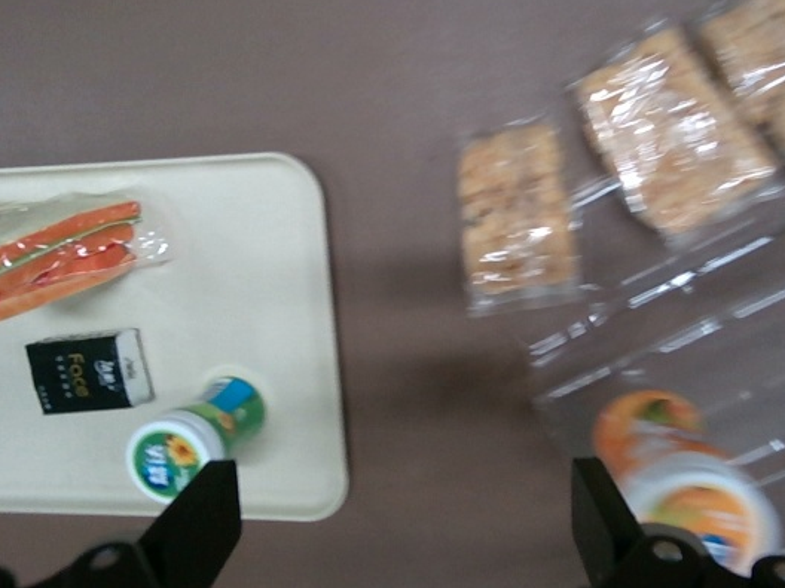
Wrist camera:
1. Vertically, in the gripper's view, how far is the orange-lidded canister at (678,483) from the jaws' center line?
A correction of 3.5 cm down.
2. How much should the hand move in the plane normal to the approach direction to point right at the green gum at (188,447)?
Shift 14.4 cm to the left and 7.5 cm down.
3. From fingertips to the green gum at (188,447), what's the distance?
The green gum at (188,447) is 23.6 cm away.
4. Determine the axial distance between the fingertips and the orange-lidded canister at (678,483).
Still 5.6 cm.
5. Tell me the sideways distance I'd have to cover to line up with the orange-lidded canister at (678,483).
Best guess: 9.7 cm to the right.
